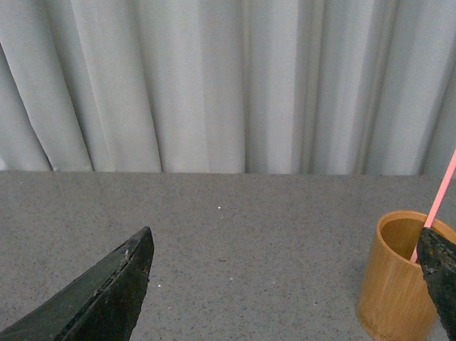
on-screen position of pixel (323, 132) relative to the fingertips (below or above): above
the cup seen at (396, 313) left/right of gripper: right
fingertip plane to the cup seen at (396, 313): 126 mm
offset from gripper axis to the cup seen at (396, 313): 136 mm to the right / 220 mm down
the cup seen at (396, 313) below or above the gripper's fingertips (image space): below
